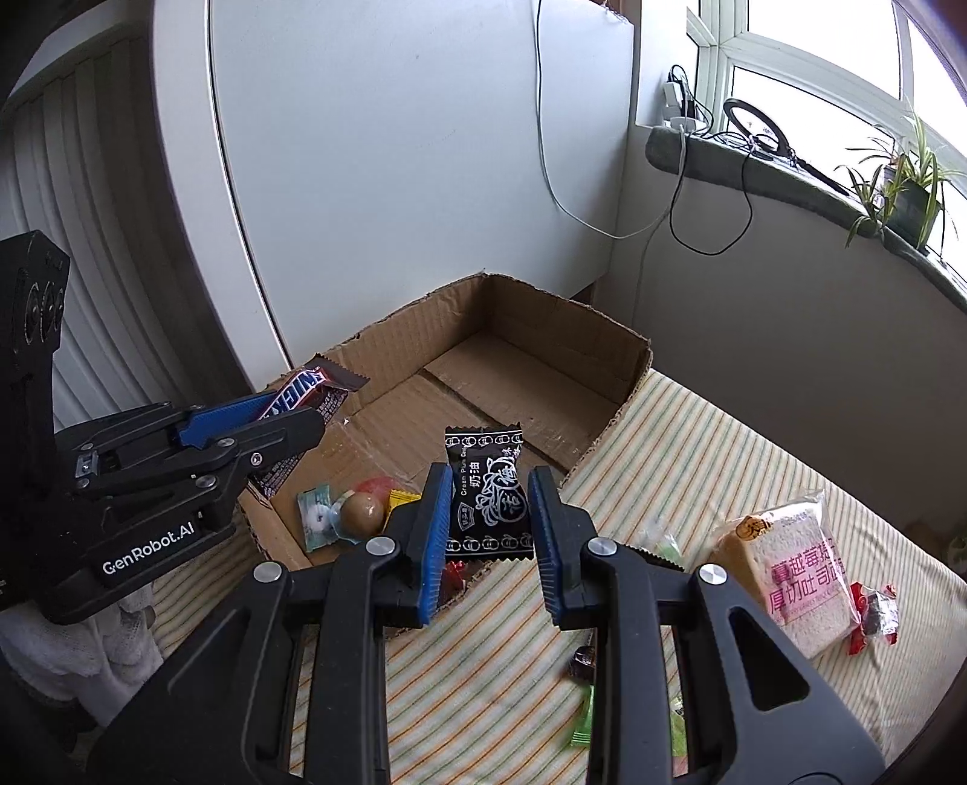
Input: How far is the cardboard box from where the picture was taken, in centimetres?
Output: 32.4 cm.
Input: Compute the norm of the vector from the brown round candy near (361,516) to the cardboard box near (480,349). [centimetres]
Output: 18.1 cm.
